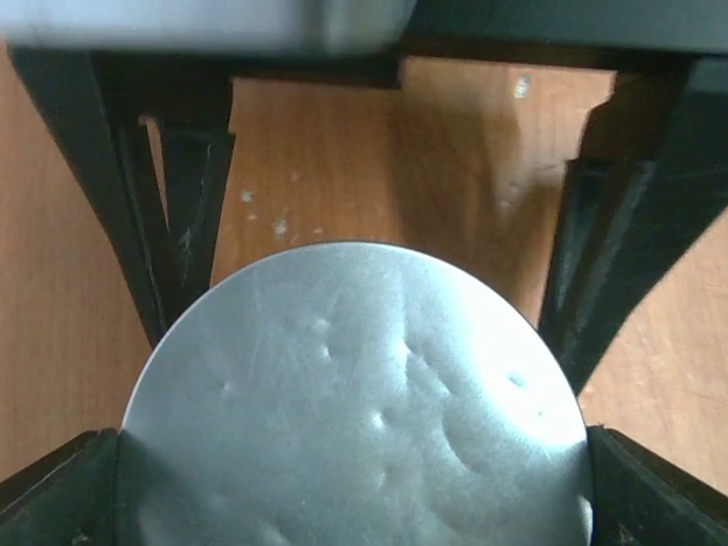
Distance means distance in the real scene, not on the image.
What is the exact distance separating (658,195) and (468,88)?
3.63 inches

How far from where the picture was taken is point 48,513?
7.3 centimetres

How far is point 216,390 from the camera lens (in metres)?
0.09

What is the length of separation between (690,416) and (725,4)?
0.11m

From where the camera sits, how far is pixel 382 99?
0.568 ft

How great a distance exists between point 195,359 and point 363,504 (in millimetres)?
39

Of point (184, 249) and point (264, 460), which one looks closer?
point (264, 460)

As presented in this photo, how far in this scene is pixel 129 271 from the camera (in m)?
0.12

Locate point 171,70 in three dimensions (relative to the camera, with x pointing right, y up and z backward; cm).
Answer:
(-4.5, 4.7, -12.3)

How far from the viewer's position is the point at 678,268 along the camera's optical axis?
0.16 meters

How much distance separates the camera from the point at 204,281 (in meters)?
0.15

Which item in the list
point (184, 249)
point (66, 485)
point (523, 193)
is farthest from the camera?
point (523, 193)

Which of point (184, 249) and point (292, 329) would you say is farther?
point (184, 249)

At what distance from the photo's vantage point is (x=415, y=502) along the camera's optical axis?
0.09 m

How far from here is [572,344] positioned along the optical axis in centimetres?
11.3

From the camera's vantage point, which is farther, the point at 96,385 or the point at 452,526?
the point at 96,385

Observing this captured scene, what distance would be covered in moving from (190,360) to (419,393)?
4.1cm

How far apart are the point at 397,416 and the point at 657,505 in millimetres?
40

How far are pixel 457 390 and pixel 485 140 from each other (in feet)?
0.33

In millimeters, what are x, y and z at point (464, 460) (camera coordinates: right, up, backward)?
(17, -31, -90)

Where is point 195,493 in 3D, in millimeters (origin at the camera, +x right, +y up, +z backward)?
(-29, -38, -90)

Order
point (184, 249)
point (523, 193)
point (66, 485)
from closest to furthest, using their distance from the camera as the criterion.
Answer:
point (66, 485) < point (184, 249) < point (523, 193)

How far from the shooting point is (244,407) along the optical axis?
0.09 metres
